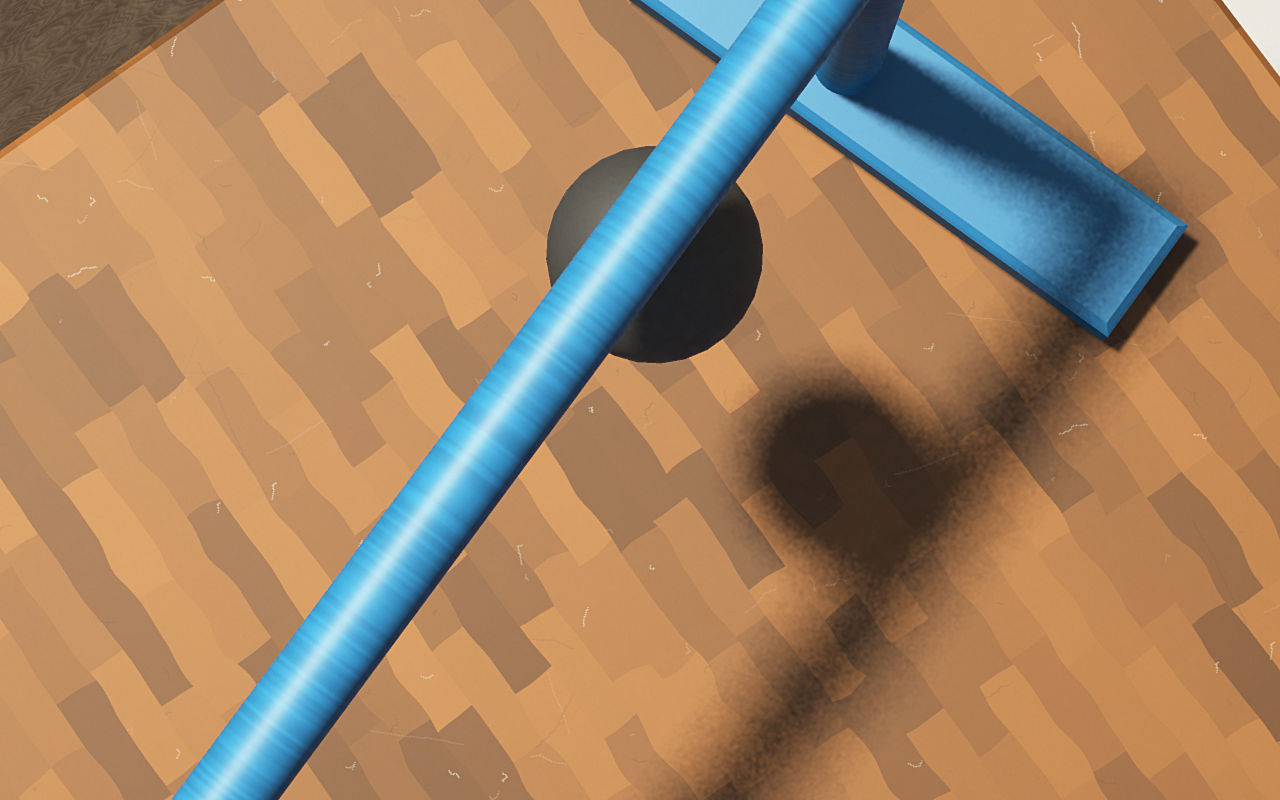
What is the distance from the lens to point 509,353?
0.584 metres

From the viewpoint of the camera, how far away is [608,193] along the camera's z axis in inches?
24.35

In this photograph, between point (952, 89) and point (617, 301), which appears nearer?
point (617, 301)

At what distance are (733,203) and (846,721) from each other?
16.1 cm

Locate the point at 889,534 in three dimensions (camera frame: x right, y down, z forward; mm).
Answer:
(54, 29, 746)

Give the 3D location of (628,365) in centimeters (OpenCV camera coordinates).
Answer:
(-0.2, -0.7, 75.0)

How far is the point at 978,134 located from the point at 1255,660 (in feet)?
0.420

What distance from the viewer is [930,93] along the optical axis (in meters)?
0.744

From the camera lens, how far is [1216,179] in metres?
0.754

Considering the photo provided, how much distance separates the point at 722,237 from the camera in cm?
61.8

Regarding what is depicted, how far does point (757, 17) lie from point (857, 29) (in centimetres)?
9.0

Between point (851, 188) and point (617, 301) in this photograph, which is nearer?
point (617, 301)

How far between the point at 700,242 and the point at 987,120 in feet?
0.481

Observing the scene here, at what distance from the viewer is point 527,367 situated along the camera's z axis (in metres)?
0.581

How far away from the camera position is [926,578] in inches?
29.34

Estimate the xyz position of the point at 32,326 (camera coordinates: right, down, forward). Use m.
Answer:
(-0.132, -0.016, 0.751)

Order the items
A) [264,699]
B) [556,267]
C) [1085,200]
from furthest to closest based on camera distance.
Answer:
[1085,200]
[556,267]
[264,699]

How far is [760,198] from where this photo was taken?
75.4 cm

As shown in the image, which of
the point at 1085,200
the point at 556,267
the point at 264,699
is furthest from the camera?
the point at 1085,200

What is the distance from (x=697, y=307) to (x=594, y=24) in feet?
0.511

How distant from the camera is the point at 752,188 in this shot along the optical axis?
2.473 feet

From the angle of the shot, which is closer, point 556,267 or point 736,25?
point 556,267

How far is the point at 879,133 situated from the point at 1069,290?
53mm
